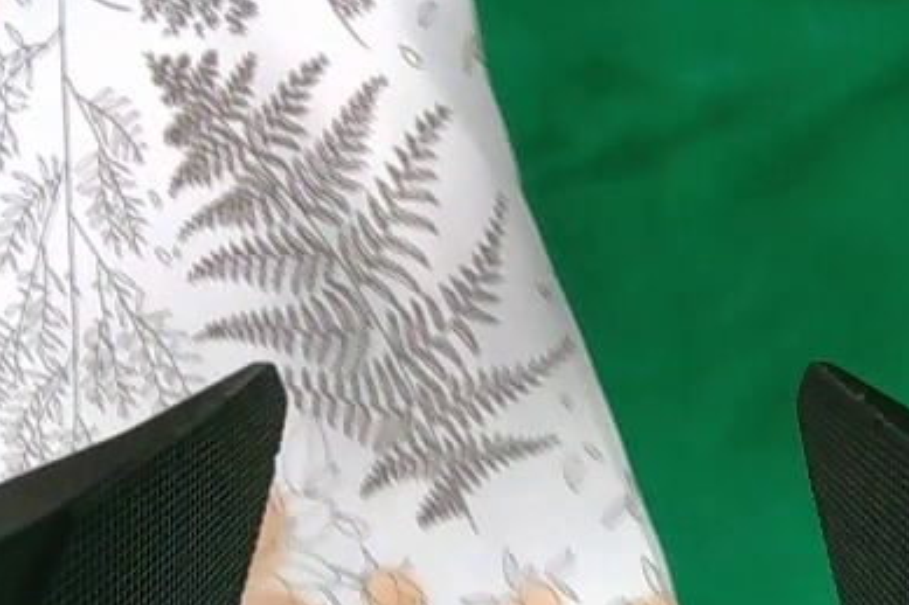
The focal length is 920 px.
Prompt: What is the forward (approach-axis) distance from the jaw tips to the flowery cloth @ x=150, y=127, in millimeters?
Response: 118 millimeters

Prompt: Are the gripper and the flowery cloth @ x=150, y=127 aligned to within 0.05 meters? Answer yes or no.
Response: no

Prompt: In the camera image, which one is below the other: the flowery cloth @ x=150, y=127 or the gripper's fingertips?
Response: the gripper's fingertips

